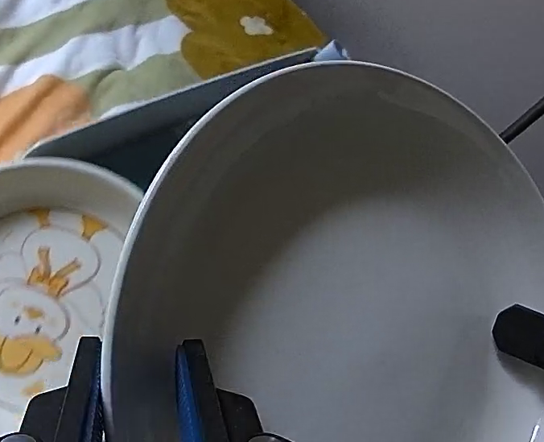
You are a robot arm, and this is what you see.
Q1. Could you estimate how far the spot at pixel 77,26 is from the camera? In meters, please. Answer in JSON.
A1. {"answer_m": 0.596}

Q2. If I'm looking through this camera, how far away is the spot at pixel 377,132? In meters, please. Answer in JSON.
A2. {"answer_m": 0.160}

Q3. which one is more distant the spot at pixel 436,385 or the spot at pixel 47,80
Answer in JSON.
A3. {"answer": "spot at pixel 47,80"}

